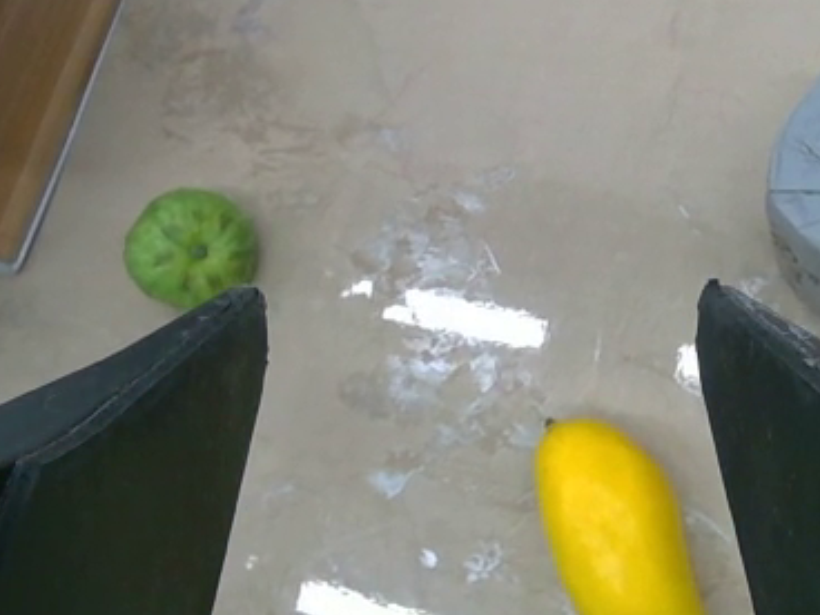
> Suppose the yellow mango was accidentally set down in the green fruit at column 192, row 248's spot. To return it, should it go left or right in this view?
right
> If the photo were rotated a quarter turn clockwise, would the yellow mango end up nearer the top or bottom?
bottom
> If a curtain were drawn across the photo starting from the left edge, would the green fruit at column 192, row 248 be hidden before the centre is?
yes
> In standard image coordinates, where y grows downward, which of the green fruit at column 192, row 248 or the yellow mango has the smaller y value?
the green fruit
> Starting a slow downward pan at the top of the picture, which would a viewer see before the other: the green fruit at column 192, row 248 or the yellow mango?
the green fruit
